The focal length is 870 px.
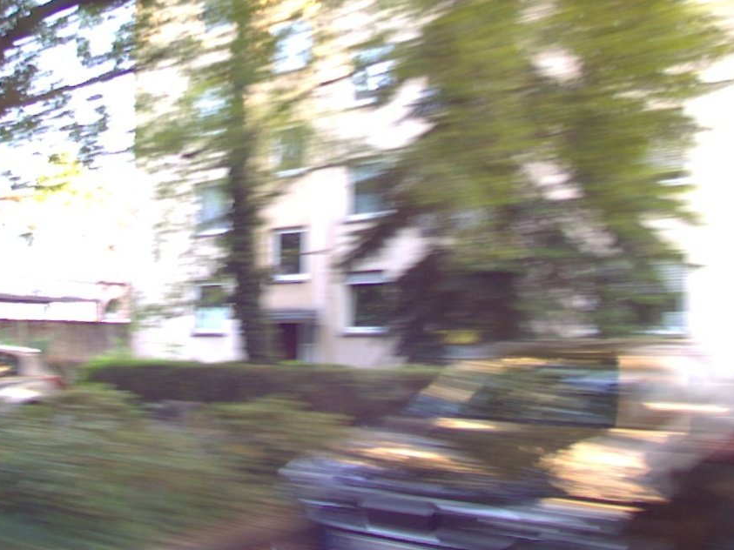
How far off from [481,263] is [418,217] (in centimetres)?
152

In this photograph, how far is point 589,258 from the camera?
13.4m

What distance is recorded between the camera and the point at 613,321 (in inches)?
544

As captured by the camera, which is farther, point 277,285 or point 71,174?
point 277,285

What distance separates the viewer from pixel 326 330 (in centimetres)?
2219

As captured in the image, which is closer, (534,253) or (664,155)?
(664,155)

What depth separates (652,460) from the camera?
821cm

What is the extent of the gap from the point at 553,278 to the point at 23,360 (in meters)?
8.25

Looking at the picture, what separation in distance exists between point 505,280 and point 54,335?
12.5m

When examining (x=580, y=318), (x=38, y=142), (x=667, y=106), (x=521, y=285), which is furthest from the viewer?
(x=521, y=285)

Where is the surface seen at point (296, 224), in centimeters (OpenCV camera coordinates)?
(-191, -133, 2330)

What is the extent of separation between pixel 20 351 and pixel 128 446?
9.57ft

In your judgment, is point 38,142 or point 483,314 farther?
point 483,314

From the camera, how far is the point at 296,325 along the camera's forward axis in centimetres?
2316

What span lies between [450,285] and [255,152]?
4.10m

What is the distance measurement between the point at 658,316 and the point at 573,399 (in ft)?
26.5

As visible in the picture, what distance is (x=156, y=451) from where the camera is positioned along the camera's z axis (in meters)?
8.47

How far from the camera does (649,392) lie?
5.66m

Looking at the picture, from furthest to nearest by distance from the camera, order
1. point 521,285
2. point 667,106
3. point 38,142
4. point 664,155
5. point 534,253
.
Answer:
point 521,285, point 534,253, point 38,142, point 664,155, point 667,106

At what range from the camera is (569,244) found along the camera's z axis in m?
13.4

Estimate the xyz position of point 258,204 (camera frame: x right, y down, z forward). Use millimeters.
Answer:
(-1886, -1187, 14974)

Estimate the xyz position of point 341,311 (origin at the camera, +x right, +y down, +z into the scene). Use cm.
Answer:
(-69, 89, 2216)

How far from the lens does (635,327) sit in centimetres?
1404
